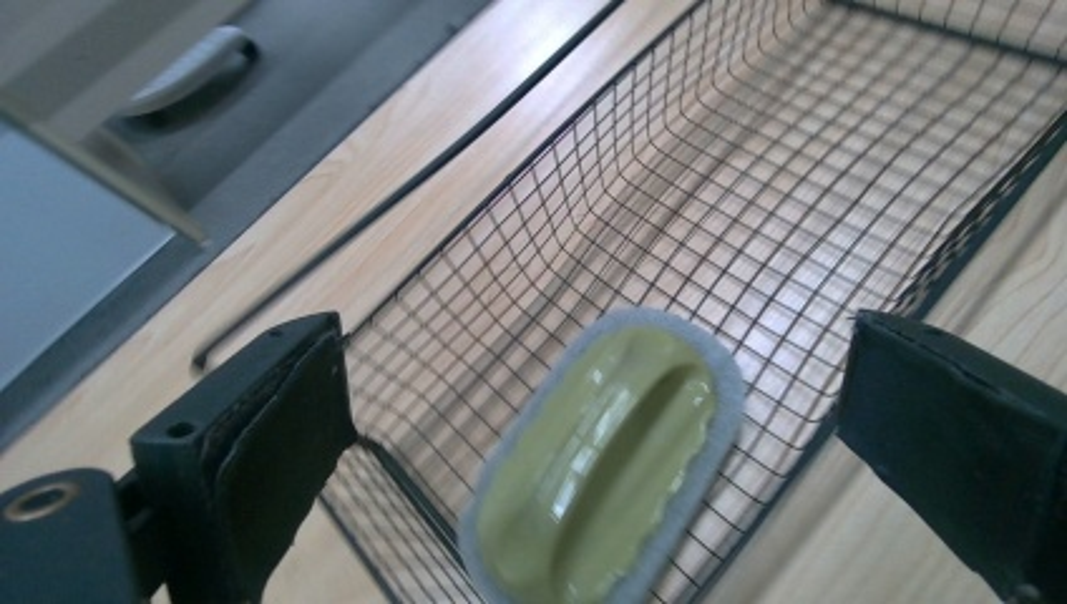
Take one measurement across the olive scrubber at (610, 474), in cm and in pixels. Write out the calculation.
True span ≈ 7.5 cm
Opposite edges: (516, 421), (689, 520)
Span in the image = √((689 − 516)² + (520 − 421)²) = 199 px
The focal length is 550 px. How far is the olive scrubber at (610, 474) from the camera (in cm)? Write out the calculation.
Depth = focal length × true span / span in the image = 550 × 7.5 / 199 = 20.7 cm
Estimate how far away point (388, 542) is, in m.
0.246
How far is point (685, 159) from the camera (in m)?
0.295
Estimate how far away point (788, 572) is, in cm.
20.2
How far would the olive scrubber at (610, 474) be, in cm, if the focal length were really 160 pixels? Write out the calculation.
Depth = focal length × true span / span in the image = 160 × 7.5 / 199 = 6.0 cm
